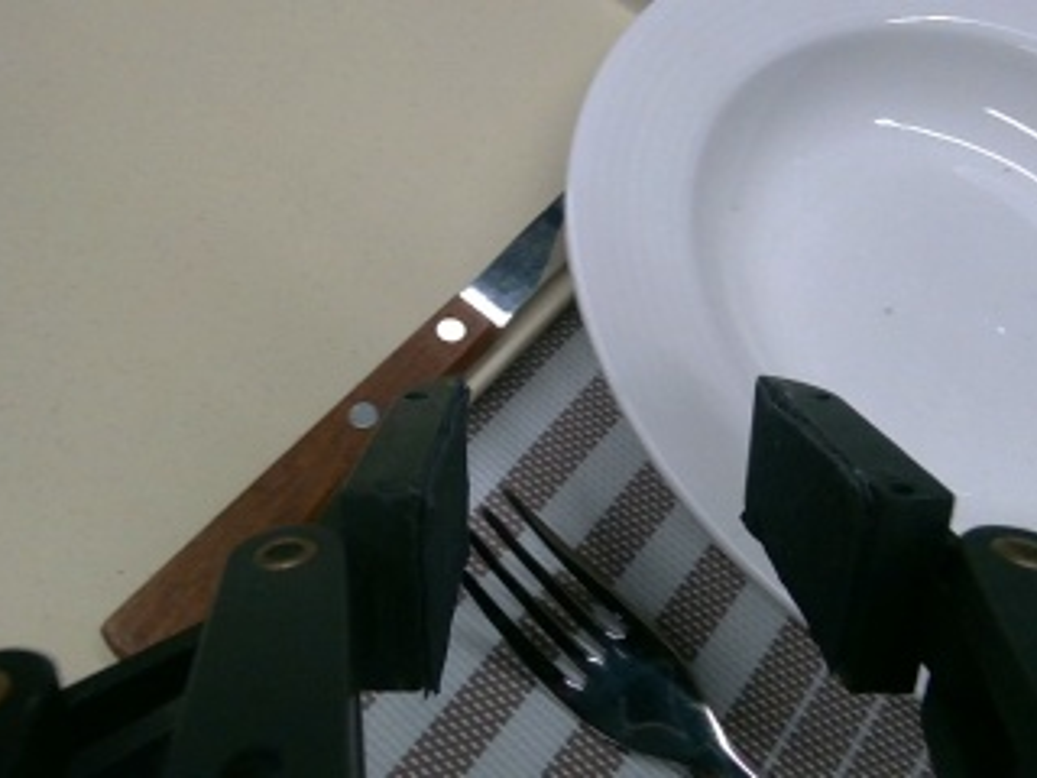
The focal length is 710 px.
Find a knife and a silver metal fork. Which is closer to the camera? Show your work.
Knife: pixel (520, 286), depth ≈ 16.8 cm
Silver metal fork: pixel (630, 692), depth ≈ 14.2 cm
Compare the depths: 14.2 < 16.8
Closer: silver metal fork
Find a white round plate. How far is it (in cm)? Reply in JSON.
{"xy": [905, 186], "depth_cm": 19.3}
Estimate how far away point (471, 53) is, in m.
0.20
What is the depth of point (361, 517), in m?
0.07
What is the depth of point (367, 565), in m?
0.07
